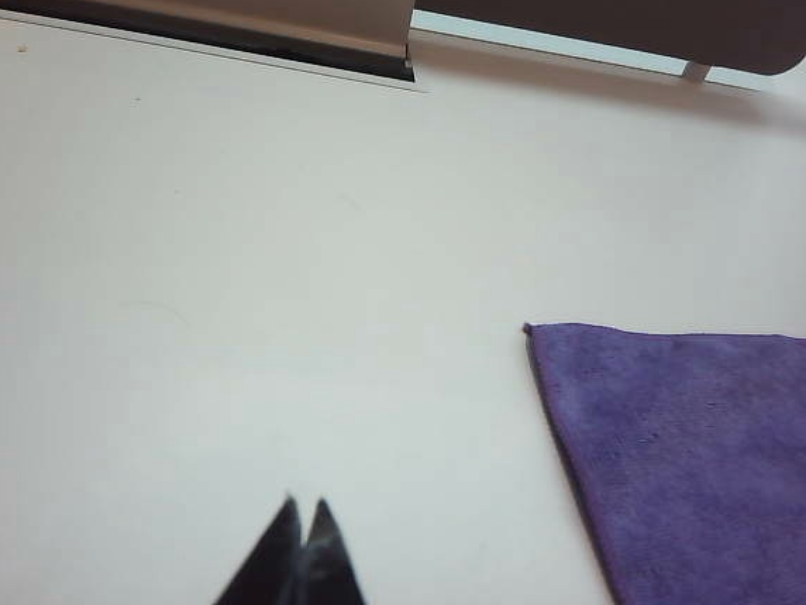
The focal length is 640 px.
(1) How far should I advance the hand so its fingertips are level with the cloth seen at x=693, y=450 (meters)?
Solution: 0.118 m
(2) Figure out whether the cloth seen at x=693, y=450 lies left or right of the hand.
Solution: right
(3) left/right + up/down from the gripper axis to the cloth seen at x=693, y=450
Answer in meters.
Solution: right 0.133 m / down 0.101 m
